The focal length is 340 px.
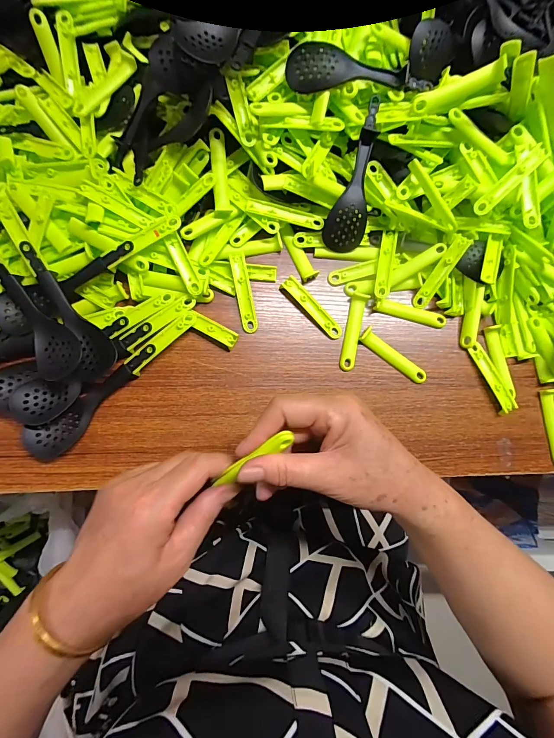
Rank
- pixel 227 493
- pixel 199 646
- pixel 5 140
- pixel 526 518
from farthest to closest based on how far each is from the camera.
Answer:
pixel 526 518, pixel 5 140, pixel 199 646, pixel 227 493

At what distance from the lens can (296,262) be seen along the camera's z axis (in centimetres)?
34.2

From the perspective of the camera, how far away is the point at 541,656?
0.798 feet

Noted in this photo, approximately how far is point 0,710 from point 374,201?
463mm

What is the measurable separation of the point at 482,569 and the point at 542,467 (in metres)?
0.147

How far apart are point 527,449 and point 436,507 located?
0.538 feet

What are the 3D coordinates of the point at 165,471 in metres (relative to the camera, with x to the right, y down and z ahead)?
(-0.079, 0.072, 0.238)

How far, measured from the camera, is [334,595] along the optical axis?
324 millimetres

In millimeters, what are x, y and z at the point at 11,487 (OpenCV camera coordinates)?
(-230, 103, 293)

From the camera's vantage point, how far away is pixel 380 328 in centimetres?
34.1

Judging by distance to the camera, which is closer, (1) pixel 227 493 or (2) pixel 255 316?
(1) pixel 227 493

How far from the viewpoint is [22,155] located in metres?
0.326

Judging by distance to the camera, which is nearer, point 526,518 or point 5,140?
point 5,140

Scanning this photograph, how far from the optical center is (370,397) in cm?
33.1

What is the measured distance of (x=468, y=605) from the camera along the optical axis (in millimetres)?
265

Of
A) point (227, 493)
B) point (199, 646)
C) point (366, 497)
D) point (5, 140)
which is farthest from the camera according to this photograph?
point (5, 140)

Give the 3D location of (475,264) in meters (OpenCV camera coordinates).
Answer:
(0.190, -0.100, 0.325)

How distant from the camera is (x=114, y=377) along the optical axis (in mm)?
306

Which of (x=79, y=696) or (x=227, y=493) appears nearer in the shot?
(x=227, y=493)

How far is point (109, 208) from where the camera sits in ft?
1.000

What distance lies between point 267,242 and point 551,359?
30.7 cm

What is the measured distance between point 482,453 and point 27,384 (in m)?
0.424

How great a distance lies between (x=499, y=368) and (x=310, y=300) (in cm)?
20.1
